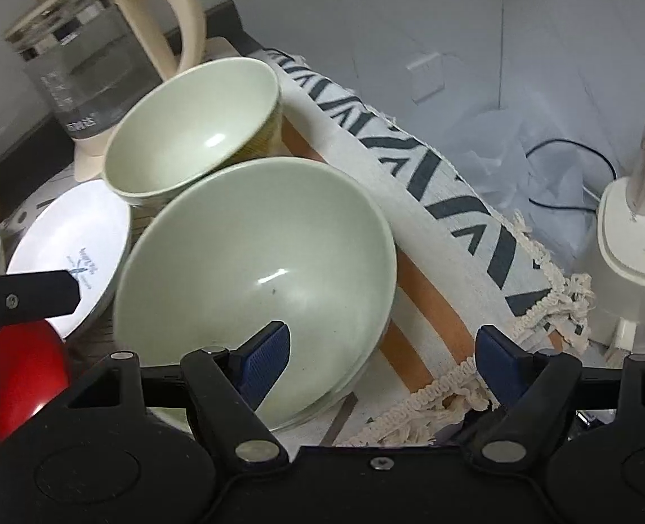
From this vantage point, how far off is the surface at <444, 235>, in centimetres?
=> The z-distance from the camera to the surface at <444, 235> is 26.4cm.
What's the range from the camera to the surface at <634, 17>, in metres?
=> Along the camera's viewing axis, the surface at <634, 17> is 0.473m out.
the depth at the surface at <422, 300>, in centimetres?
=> The camera is separated from the surface at <422, 300> by 25.0cm.
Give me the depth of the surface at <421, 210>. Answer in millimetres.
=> From the lens, the surface at <421, 210> is about 278mm away.
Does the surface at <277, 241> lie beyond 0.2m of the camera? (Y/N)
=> Y.
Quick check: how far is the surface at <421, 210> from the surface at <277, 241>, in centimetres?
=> Going straight from the surface at <421, 210> to the surface at <277, 241> covers 9.9cm.
